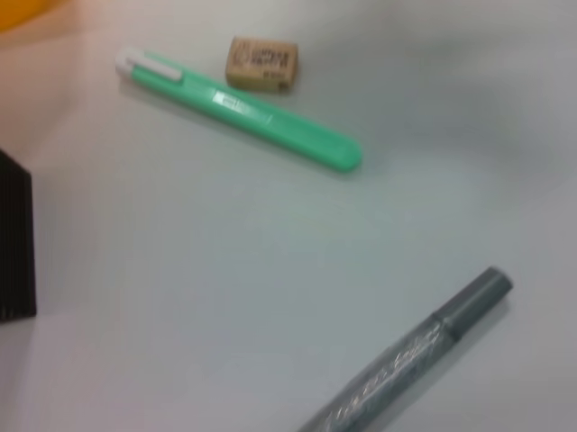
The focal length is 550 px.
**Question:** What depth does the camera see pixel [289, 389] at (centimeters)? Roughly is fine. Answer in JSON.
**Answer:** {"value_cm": 22}

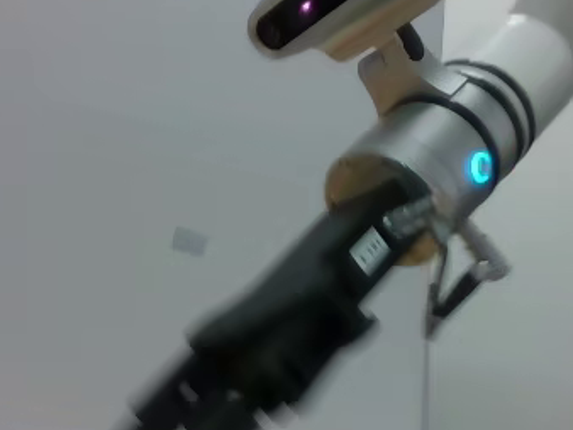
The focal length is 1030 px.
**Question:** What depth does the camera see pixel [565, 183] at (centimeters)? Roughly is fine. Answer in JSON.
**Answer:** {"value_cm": 270}

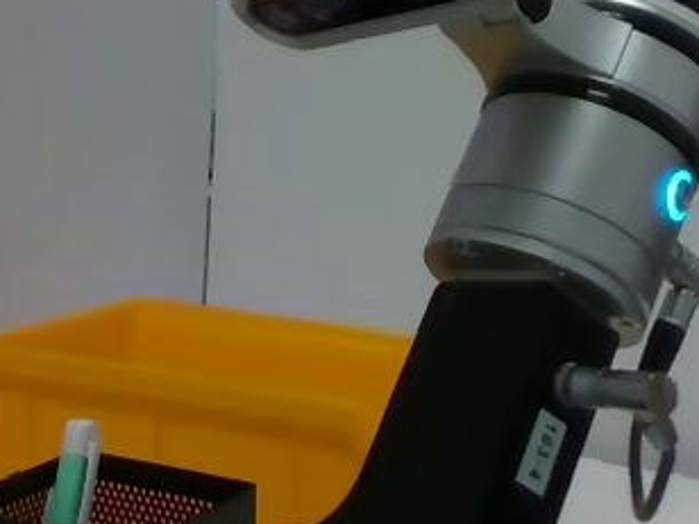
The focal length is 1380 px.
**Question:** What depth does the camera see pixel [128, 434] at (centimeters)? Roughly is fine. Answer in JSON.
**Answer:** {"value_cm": 56}

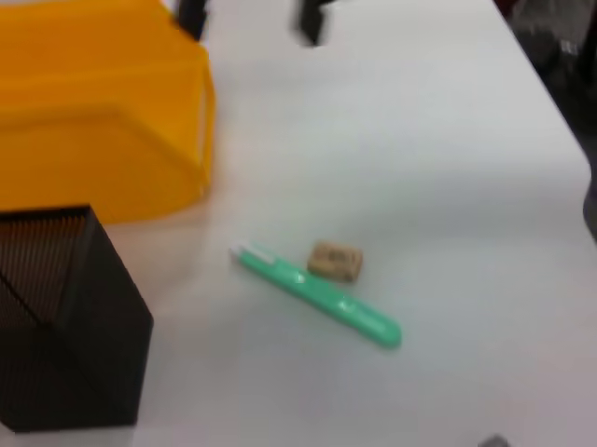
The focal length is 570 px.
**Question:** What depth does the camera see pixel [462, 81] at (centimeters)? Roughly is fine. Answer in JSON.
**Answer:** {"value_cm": 50}

